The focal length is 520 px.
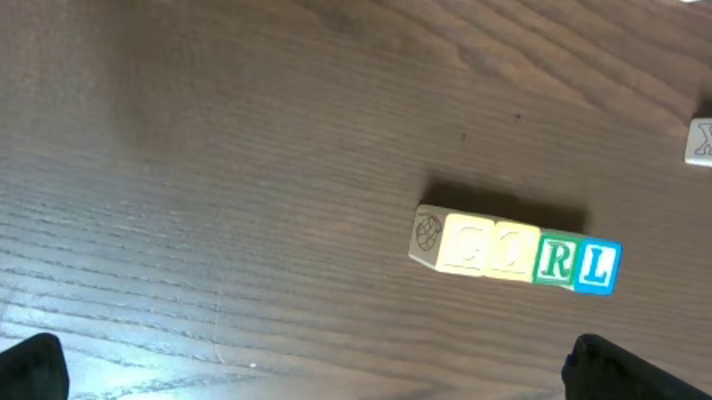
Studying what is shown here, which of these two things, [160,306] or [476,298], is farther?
[476,298]

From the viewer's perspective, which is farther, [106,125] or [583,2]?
[583,2]

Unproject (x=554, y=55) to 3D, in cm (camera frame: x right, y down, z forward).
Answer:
(11.6, -8.5, 31.3)

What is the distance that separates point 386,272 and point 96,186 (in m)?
0.154

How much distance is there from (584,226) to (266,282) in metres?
0.205

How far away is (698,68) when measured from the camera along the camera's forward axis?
36.1cm

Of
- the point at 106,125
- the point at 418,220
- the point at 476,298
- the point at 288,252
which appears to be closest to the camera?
the point at 106,125

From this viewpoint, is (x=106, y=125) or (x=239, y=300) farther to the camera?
(x=239, y=300)

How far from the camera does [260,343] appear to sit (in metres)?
0.265

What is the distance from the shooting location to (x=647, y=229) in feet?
1.185

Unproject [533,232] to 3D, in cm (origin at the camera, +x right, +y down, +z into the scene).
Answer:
(9.3, 1.7, 28.4)

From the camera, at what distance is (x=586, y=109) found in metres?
0.328

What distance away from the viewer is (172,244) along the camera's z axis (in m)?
0.241

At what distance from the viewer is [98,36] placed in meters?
0.216

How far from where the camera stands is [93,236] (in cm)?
22.7

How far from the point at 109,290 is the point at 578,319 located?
0.282 meters

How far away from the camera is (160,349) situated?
246 mm

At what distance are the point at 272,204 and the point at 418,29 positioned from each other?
0.394ft

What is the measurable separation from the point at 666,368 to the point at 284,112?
0.328 m

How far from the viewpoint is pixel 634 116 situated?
344mm

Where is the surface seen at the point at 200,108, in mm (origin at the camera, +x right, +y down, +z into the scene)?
(-73, -43, 238)

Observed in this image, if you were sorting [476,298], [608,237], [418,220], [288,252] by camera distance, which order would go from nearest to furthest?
[288,252], [418,220], [476,298], [608,237]

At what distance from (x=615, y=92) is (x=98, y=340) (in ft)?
1.073
